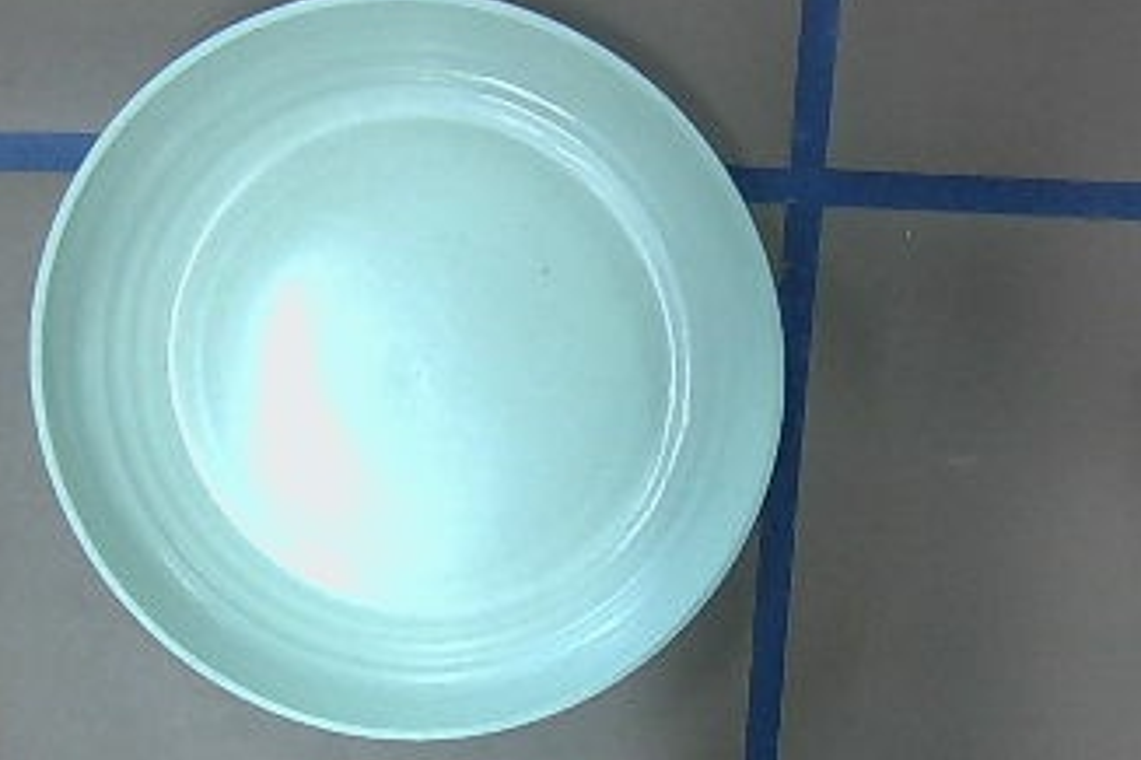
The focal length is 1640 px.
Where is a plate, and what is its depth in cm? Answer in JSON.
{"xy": [411, 351], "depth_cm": 44.6}
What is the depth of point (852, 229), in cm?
44.5
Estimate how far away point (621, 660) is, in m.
0.451
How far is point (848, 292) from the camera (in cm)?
45.0
